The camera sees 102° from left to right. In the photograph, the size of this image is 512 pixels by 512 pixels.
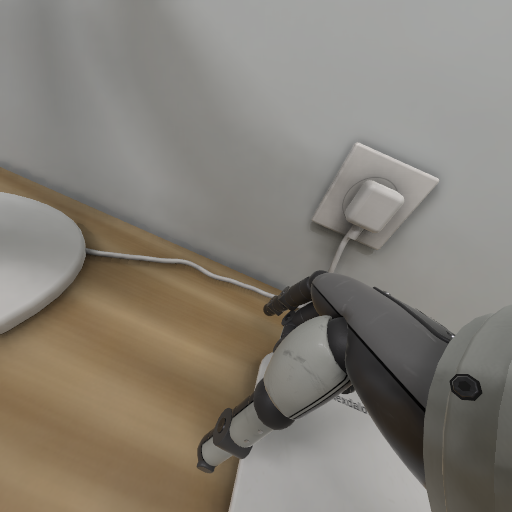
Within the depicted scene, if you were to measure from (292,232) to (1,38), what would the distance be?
0.365m

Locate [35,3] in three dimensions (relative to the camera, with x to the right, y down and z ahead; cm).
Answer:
(-20.3, -23.3, 18.8)

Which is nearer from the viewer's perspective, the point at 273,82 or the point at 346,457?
the point at 346,457

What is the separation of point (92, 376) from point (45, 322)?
0.204 ft

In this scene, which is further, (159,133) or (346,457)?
(159,133)

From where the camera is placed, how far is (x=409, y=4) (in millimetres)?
142

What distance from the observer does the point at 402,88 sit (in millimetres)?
165

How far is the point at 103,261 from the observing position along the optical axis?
0.225 metres

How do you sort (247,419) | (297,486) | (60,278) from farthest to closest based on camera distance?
(60,278), (297,486), (247,419)

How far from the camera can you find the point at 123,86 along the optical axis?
20.8 cm

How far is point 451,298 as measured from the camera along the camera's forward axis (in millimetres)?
251

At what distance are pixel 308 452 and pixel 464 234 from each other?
0.813 feet

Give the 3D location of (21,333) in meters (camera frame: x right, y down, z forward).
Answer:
(-0.175, 0.058, 0.152)

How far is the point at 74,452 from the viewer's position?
11.9 centimetres

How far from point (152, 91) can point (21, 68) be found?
0.155m

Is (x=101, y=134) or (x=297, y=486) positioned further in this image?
(x=101, y=134)

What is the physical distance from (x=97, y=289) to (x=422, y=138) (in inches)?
12.91

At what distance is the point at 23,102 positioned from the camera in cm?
24.1

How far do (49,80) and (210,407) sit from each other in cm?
36.5

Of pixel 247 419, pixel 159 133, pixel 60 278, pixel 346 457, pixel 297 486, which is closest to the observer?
pixel 247 419

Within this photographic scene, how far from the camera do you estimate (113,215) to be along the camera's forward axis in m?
0.300

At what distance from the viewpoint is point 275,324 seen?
0.787 feet

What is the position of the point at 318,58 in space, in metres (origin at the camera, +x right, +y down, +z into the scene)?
(0.051, -0.160, 0.166)
